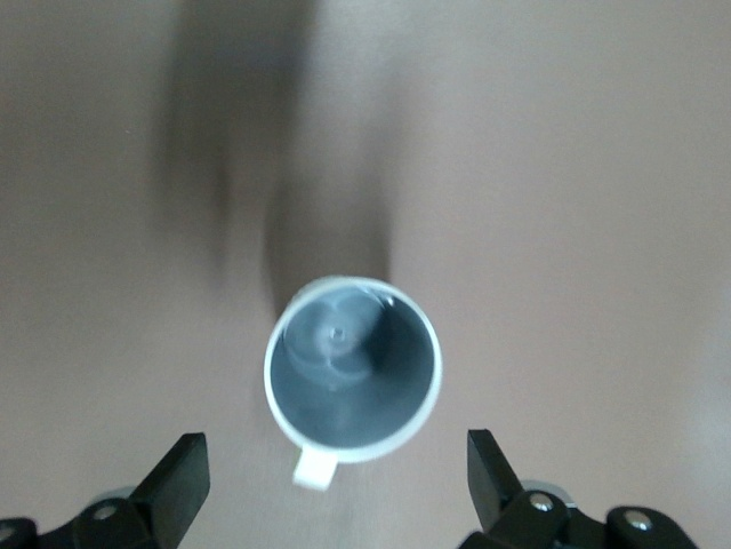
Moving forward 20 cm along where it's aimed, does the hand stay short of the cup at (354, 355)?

nope

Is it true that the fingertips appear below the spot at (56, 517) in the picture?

nope

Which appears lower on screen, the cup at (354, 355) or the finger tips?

the finger tips

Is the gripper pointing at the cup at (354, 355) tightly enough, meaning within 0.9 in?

yep

